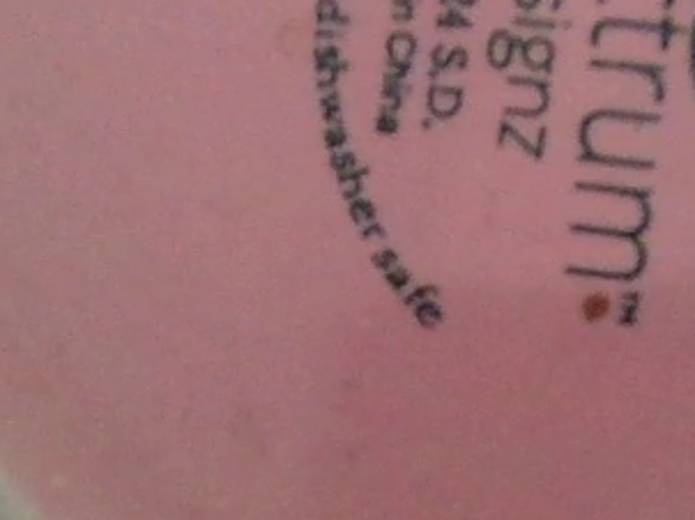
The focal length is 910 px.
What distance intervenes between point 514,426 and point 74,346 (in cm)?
2.8

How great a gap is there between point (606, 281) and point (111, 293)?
32 millimetres

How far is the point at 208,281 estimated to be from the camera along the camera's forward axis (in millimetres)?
60

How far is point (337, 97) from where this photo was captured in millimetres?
62

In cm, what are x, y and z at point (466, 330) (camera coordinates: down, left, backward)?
(0.4, -0.7, -5.7)

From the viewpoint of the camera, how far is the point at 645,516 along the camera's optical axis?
0.05 meters

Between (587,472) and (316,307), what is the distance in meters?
0.02

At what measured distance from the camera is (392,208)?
2.34 inches

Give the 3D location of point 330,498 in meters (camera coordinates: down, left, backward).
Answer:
(0.015, 0.001, -0.055)

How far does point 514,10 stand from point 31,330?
0.04 metres

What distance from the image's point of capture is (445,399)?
0.06m

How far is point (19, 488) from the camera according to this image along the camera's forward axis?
2.23 inches

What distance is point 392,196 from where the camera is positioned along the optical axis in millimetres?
60

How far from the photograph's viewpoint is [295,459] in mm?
56

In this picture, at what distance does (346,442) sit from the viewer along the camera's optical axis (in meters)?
0.06

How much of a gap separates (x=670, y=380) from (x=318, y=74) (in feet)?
0.10

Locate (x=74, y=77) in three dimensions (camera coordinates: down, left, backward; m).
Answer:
(-0.012, 0.018, -0.065)

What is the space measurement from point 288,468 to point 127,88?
27 millimetres
